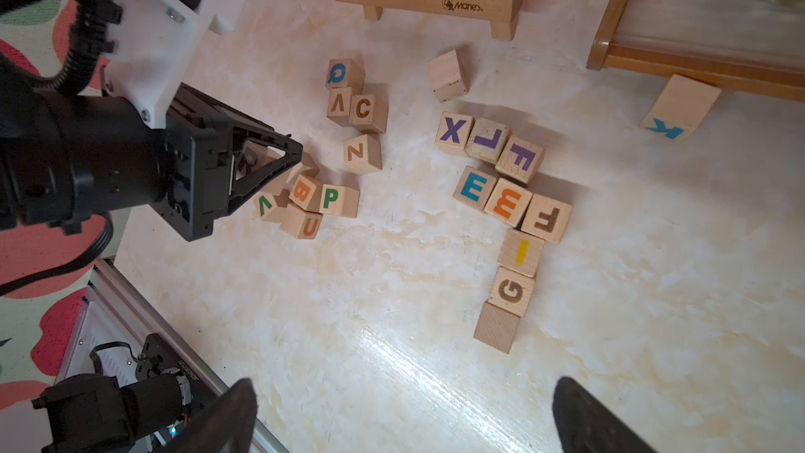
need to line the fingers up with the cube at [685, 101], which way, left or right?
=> right
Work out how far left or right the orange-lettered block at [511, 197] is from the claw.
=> right: 3.5 inches
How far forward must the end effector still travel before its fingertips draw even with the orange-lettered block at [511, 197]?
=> 6.8 inches
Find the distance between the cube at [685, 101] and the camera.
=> 8.5 inches
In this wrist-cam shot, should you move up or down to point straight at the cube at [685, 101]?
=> up
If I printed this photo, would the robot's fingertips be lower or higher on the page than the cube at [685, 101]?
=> lower
